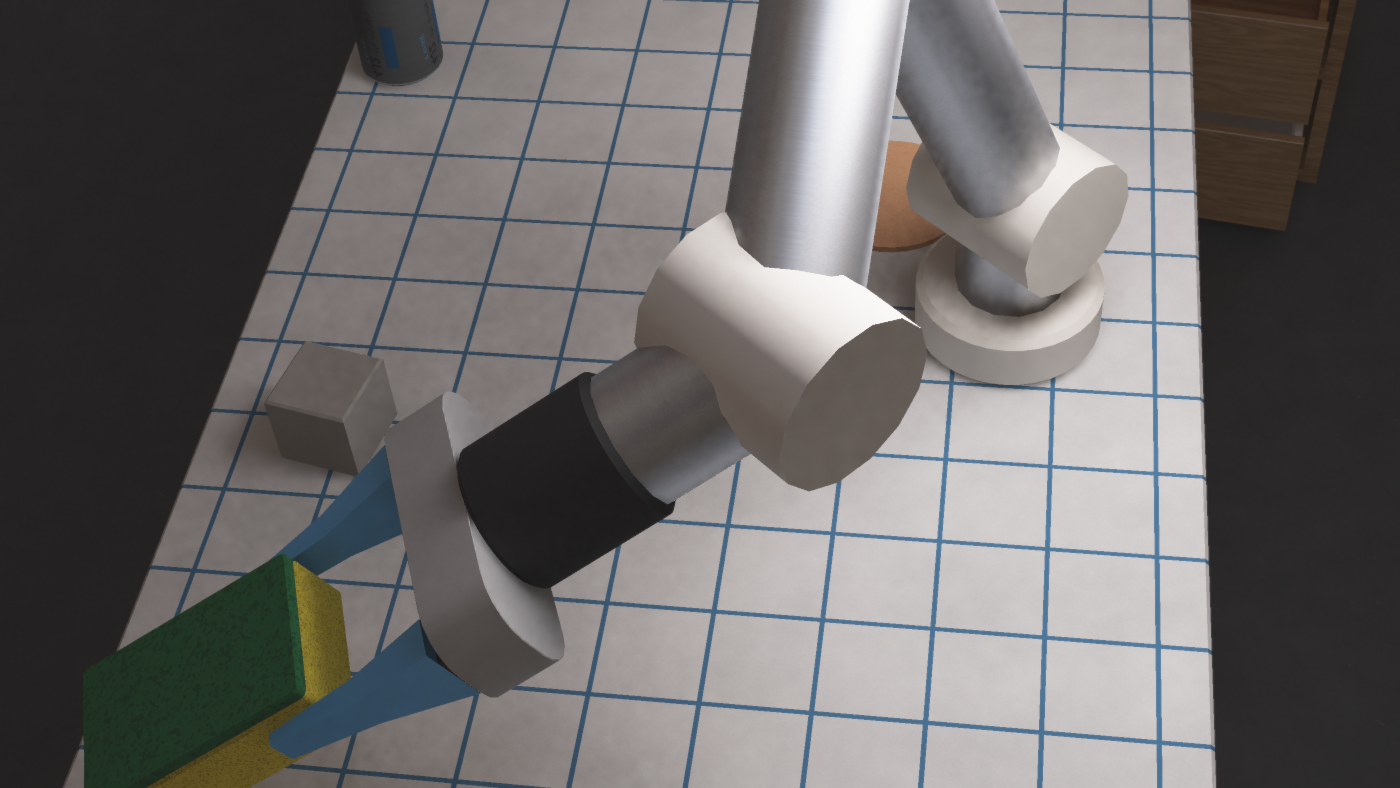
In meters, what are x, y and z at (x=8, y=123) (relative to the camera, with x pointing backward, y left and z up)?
(-2.463, 0.837, 0.328)

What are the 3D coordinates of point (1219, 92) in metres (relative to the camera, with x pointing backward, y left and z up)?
(-2.083, -0.532, 0.309)

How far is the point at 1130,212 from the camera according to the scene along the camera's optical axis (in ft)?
3.904

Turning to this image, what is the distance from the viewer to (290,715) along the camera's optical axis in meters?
0.820

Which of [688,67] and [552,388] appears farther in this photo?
[688,67]

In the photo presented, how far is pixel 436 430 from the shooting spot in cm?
83.4

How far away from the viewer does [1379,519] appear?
1944 millimetres

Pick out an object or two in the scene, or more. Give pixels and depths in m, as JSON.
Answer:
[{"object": "sponge", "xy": [215, 684], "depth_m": 0.837}]

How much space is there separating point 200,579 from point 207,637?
20.2 cm

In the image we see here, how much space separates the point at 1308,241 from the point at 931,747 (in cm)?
139.6

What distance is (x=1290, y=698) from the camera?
1.818 meters

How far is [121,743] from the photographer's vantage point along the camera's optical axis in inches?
33.41

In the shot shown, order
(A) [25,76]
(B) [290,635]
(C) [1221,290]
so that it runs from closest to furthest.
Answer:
1. (B) [290,635]
2. (C) [1221,290]
3. (A) [25,76]

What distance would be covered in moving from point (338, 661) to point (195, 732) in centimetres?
6.4

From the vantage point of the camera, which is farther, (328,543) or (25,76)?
(25,76)

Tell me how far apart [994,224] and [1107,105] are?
262 mm

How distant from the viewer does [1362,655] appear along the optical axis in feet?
6.048

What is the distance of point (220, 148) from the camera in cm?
240.8
